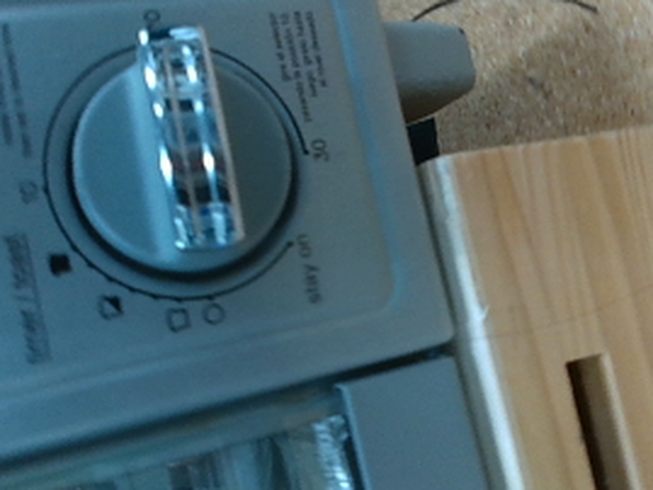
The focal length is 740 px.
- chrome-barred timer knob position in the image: (180, 168)
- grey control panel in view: Y
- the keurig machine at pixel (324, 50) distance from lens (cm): not found
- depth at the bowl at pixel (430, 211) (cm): bowl not visible
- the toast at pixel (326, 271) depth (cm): no toast visible
